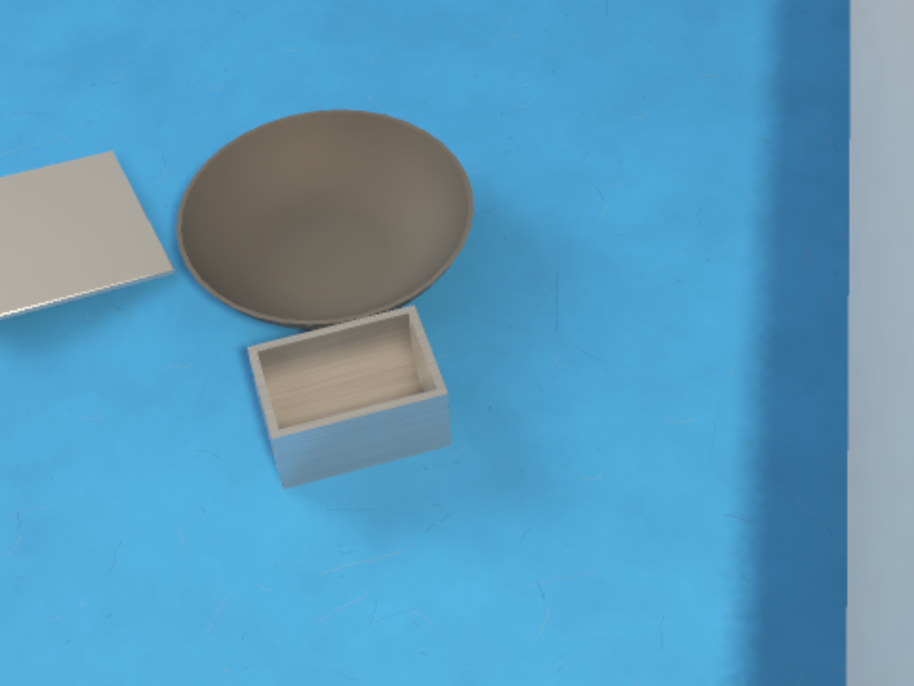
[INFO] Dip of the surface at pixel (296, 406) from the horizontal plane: 0 degrees
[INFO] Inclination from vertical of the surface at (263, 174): 46 degrees
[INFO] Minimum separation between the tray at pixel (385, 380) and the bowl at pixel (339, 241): 5 mm
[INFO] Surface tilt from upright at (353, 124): 29 degrees
